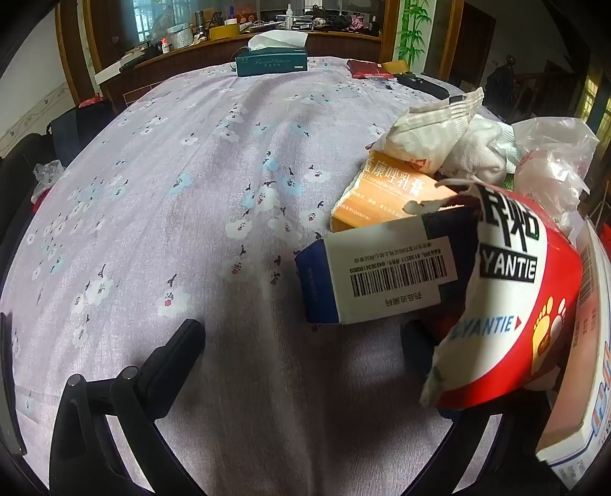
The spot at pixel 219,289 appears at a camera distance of 122 millimetres.
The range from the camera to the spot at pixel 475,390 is 40 millimetres.
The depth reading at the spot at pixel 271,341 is 107 millimetres.
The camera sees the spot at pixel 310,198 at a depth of 161 millimetres.
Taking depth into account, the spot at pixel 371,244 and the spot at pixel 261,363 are 73 millimetres apart.
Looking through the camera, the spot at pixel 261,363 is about 101 millimetres away.
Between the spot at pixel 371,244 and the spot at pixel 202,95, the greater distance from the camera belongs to the spot at pixel 202,95.
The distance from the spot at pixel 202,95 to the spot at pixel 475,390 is 461 millimetres.
